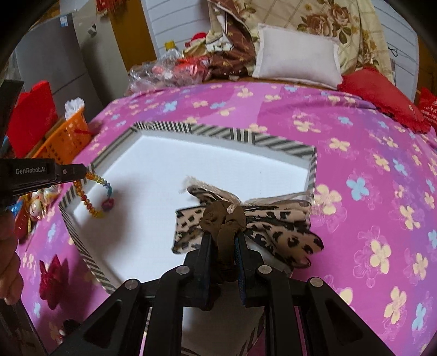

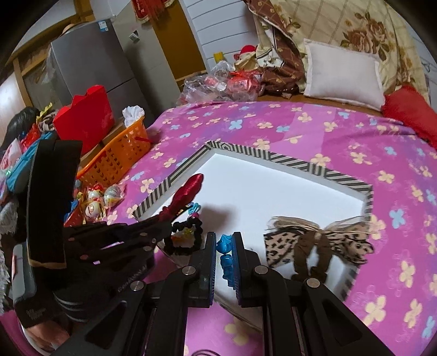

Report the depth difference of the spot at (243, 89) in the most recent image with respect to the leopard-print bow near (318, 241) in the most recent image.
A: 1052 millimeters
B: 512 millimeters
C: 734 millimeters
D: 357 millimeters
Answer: B
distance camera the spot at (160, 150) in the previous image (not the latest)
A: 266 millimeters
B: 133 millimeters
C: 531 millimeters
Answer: A
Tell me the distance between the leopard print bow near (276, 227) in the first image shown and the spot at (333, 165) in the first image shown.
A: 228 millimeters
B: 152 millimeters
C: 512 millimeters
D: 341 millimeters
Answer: B
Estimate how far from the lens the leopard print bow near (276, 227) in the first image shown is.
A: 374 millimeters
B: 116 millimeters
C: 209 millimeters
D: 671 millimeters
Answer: B
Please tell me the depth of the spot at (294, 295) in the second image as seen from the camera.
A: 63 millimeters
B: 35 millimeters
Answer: A
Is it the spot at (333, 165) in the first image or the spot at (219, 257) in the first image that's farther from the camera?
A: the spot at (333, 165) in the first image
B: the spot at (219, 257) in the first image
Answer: A
